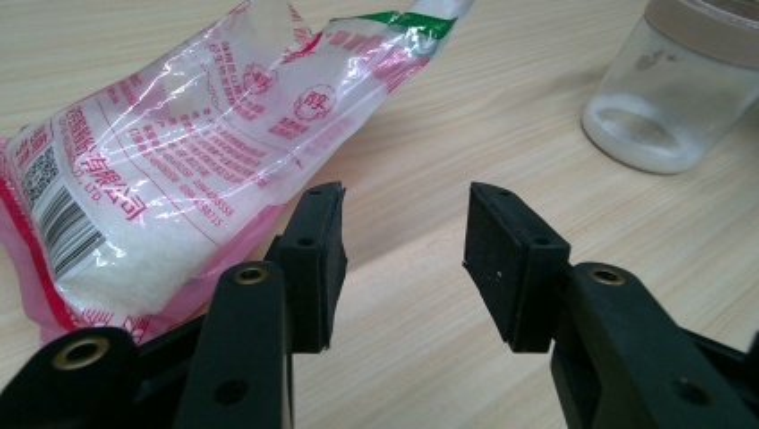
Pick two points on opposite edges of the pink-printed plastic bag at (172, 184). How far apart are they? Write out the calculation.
Real size: about 20.2 cm
Opposite edges: (18, 272), (452, 25)
Size in the image = sqrt((452 - 18)^2 + (272 - 25)^2) = 499 px
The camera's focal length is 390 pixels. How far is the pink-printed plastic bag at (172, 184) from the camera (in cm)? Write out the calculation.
Distance = focal length * real size / size in the image = 390 * 20.2 / 499 = 15.8 cm
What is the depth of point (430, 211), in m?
0.210
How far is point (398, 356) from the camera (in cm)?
15.8
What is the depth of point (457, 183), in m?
0.226
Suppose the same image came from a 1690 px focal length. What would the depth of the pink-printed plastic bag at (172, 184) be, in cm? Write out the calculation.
Distance = focal length * real size / size in the image = 1690 * 20.2 / 499 = 68.4 cm
